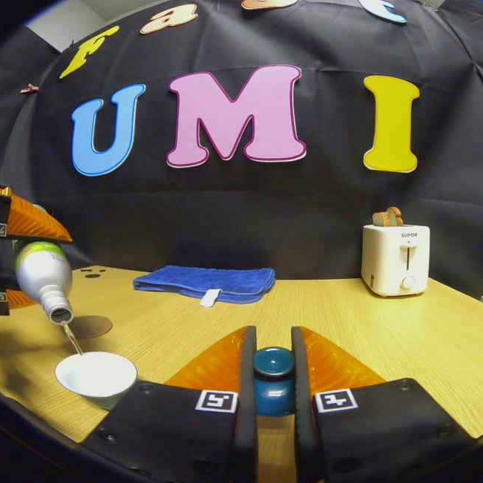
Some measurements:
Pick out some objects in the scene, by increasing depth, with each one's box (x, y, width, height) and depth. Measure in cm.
1. white toaster: [361, 225, 69, 72], 45.3 cm
2. blue towel: [133, 266, 142, 37], 55.6 cm
3. pink letter M: [166, 65, 140, 103], 55.9 cm
4. yellow letter I: [364, 76, 55, 97], 56.3 cm
5. blue letter U: [71, 83, 74, 94], 59.2 cm

